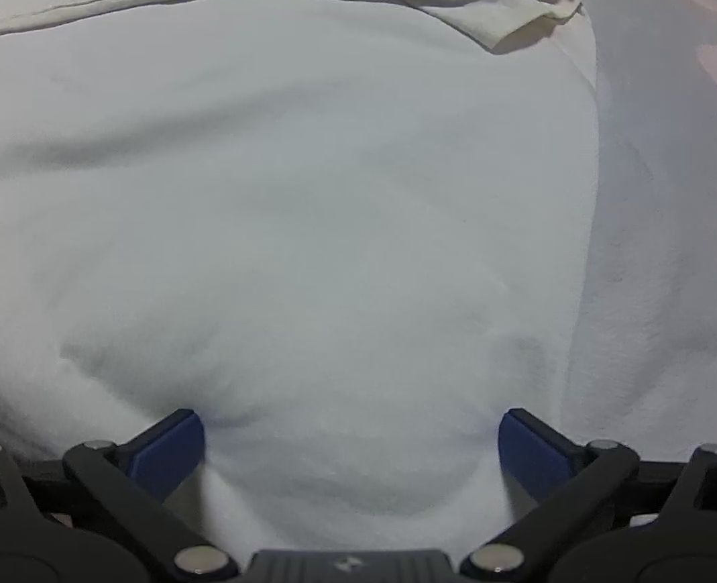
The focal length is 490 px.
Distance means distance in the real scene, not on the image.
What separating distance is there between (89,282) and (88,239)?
1.6 centimetres

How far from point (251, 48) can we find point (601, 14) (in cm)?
22.6

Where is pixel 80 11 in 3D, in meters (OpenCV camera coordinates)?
(-0.147, -0.149, 0.208)

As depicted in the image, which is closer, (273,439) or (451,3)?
(273,439)

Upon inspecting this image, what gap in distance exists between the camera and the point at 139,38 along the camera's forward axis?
0.20m

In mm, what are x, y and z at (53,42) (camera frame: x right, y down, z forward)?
(-153, -126, 198)

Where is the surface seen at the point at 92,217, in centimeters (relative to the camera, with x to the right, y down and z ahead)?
(-9.3, -2.6, 15.8)

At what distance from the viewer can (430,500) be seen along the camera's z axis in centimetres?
13.4

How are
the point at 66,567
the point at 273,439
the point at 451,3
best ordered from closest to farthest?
1. the point at 66,567
2. the point at 273,439
3. the point at 451,3

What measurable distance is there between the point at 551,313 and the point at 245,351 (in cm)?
9.7

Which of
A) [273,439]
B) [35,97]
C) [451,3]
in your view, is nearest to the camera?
[273,439]

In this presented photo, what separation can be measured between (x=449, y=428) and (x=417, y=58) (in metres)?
0.15

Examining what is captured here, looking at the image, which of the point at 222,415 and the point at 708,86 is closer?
the point at 222,415

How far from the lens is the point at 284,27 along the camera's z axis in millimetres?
208

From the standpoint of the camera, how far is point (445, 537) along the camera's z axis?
130 millimetres

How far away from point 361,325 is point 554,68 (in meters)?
0.16

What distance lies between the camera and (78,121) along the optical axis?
0.17 m

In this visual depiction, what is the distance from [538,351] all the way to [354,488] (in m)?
0.07

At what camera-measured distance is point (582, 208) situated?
0.17m

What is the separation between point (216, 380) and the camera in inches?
5.58

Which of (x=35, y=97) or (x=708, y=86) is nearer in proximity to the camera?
(x=35, y=97)

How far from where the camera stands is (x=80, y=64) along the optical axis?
0.19 metres

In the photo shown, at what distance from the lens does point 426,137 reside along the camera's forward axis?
182mm
